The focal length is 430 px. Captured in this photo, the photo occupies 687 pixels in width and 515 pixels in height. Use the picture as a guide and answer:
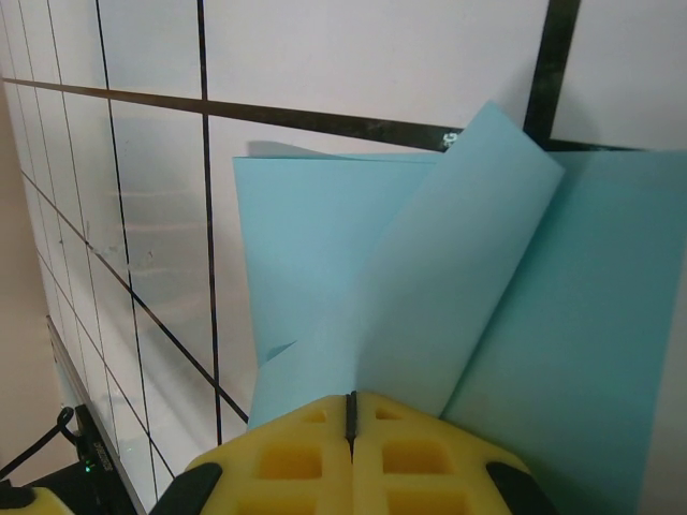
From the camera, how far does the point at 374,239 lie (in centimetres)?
8.3

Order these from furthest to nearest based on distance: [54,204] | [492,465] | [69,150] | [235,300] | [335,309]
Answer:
[54,204] → [69,150] → [235,300] → [335,309] → [492,465]

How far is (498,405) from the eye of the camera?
0.069 metres

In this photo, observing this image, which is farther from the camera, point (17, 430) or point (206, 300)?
point (17, 430)

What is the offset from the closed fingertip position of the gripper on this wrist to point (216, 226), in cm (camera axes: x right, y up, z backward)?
(-4.2, 4.6, -4.2)

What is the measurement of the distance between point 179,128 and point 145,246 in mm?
75

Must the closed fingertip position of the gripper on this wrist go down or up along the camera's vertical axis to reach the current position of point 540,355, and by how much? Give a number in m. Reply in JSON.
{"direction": "up", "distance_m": 0.021}

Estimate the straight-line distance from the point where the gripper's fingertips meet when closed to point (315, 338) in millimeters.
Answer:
20

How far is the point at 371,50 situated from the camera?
0.244ft

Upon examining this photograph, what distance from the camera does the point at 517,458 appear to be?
64mm

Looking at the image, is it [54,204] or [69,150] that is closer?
[69,150]

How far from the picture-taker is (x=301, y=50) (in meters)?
0.089

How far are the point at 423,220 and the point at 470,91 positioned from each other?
2.1cm

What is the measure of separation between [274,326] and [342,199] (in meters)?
0.048

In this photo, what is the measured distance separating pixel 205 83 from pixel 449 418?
109 mm

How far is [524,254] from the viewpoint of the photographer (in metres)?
0.061

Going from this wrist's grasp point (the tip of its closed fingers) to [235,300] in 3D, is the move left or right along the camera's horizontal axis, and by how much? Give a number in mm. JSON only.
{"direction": "left", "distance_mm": 36}

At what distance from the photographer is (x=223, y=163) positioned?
12.3cm

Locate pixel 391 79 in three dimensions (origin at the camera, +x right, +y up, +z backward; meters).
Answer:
(0.008, 0.031, -0.073)

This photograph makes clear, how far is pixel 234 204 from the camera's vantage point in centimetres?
12.3

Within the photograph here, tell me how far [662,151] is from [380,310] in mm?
51

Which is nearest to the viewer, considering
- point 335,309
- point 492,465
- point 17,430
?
point 492,465

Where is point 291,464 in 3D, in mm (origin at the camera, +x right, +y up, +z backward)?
(-9, -35, -72)

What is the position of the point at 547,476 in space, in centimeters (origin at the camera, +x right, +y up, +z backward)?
(3.2, -3.3, -6.5)

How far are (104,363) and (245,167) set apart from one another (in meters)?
0.295

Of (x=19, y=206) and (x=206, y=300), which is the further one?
(x=19, y=206)

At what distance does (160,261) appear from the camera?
182 millimetres
